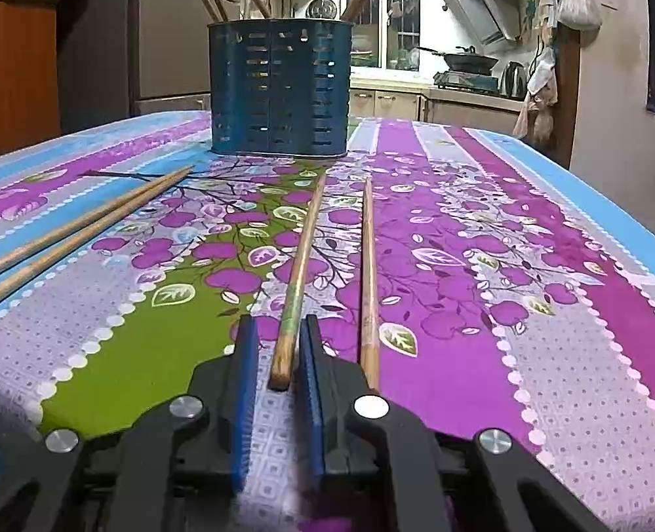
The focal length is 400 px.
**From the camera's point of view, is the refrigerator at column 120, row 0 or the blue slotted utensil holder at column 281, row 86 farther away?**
The refrigerator

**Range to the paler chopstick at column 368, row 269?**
Approx. 17.7 cm

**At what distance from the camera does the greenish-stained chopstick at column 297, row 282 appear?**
Approx. 16.7 cm

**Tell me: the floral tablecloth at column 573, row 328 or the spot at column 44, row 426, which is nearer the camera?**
The spot at column 44, row 426

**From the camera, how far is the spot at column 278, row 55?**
Approx. 34.7 cm

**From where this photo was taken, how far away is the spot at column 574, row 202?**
Approx. 32.1 cm

